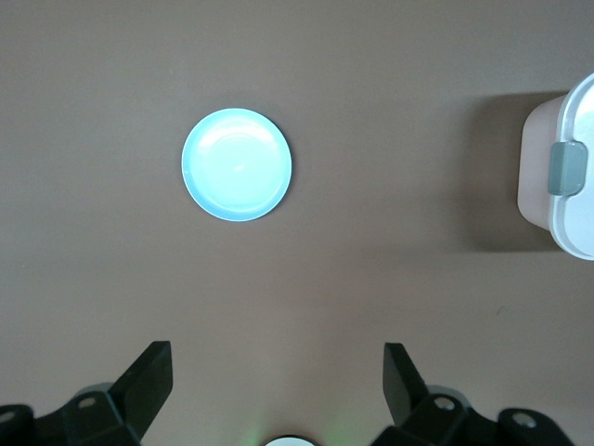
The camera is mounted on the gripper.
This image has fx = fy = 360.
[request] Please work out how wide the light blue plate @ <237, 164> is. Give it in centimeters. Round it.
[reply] 19
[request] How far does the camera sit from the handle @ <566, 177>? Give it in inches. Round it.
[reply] 17
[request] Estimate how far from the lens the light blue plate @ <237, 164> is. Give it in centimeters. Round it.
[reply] 61
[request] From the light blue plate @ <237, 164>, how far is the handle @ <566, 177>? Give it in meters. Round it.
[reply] 0.47
